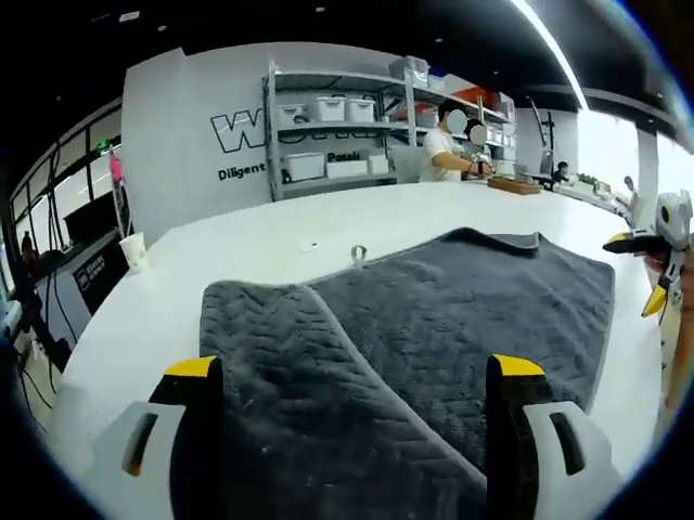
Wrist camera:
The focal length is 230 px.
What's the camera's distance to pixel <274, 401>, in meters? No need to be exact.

Pixel <274, 401> sits about 0.13 meters away.

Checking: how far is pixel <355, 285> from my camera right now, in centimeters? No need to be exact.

Estimated at 27 centimeters.

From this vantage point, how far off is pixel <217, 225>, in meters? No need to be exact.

That's 0.66 meters.

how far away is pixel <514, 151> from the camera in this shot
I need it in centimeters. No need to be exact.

It's 347 centimeters away.

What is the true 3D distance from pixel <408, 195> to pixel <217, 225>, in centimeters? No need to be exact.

About 70 centimeters apart.

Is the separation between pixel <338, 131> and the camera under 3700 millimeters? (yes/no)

yes

